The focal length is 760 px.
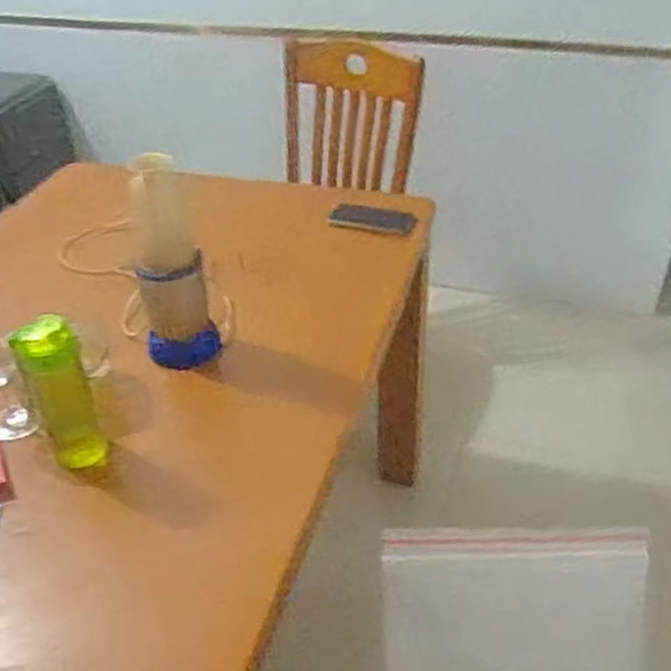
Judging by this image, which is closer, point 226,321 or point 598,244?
point 226,321

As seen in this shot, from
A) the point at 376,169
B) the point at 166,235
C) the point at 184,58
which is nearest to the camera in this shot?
the point at 166,235

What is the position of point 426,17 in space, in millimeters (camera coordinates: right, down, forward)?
(292, -1013, 2489)

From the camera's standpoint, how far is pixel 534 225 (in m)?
2.258

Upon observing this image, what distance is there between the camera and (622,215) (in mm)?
2104

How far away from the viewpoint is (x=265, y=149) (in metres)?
2.624

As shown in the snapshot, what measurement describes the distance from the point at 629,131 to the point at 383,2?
1023mm

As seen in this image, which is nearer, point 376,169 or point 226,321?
point 226,321

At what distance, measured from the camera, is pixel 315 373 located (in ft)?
3.760

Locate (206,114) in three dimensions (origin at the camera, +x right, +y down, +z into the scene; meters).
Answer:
(-0.437, -0.743, 2.604)

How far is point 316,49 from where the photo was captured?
1.813m

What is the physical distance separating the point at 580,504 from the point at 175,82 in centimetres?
185.4

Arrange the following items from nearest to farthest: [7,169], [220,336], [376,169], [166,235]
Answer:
[166,235] → [220,336] → [376,169] → [7,169]

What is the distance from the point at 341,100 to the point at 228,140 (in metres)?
0.864

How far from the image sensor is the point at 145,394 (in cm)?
106.4

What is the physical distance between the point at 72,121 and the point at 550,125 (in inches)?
57.78

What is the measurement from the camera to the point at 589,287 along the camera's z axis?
2.246 m

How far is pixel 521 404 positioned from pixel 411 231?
83.4 centimetres

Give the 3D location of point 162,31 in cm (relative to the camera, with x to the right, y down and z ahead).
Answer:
(-57.2, -100.2, 256.3)

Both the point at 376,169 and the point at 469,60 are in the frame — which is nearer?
the point at 376,169

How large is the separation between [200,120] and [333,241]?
144.2 cm

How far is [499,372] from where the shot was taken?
2024mm

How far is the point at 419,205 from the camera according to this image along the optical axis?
1.400 metres
